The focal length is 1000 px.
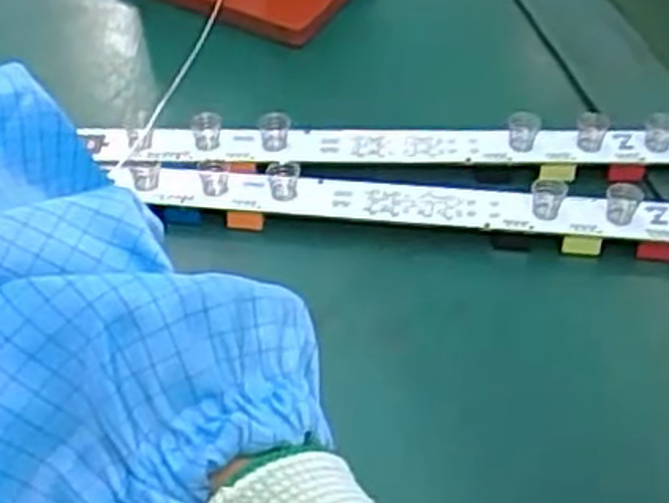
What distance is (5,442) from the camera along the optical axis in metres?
0.189

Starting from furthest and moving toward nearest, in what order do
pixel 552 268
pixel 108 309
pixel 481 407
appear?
pixel 552 268
pixel 481 407
pixel 108 309

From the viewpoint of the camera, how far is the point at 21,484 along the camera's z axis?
19.3 cm

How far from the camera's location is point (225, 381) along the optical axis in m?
0.196

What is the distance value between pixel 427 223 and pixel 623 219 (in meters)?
0.067

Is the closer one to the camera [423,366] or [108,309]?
[108,309]

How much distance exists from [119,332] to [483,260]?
0.588 ft

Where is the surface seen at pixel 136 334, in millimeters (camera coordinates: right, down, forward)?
(-37, 16, 187)

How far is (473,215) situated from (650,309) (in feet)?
0.217

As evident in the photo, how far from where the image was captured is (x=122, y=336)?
7.38 inches

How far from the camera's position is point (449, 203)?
35.1cm

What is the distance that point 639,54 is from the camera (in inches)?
17.22

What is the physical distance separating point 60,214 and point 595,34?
31.1cm

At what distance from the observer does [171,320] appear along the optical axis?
189mm

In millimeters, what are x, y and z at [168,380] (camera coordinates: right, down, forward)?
(-31, 24, 190)

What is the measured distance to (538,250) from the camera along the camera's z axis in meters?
0.345

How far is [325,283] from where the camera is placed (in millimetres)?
329

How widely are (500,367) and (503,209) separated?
0.060m

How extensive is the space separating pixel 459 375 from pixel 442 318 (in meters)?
0.021

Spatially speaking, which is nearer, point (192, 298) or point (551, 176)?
point (192, 298)

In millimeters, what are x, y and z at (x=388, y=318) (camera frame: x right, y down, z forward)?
(17, 22, 325)

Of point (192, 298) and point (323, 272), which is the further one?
point (323, 272)

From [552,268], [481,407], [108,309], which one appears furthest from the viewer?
[552,268]
